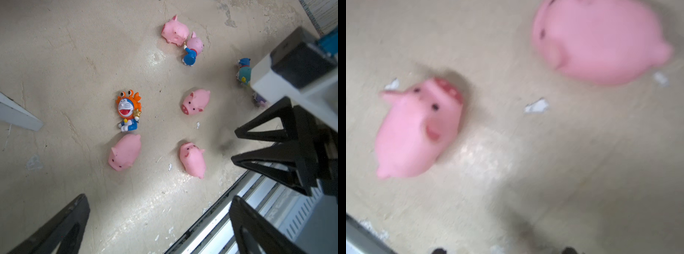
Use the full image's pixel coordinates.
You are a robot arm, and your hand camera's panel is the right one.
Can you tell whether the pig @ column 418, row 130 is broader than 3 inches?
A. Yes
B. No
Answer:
B
